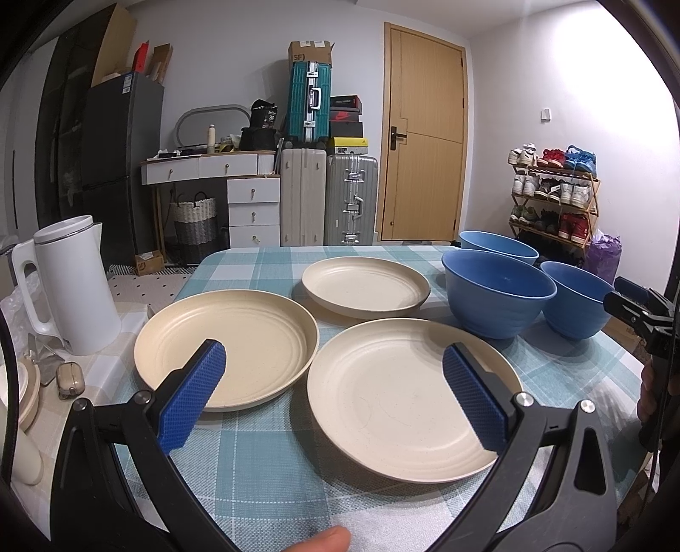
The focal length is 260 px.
1. The point at (338,424): more than 0.09m from the lens or not?
Options: Yes | No
Yes
2. How far does the camera sit from the point at (169,87)?
Options: 1.9m | 8.3m | 3.0m | 5.0m
1.9m
3. what is distance of the point at (458,154) to the camera
Options: 2.6m | 0.7m | 1.3m
2.6m
4. Would the point at (416,468) be farther from the viewpoint than the point at (330,140)?
Options: No | Yes
No
5. How far apart are the point at (330,140) and the point at (403,81) in real space, point to point?
Options: 2.7m | 1.8m | 1.2m
1.2m
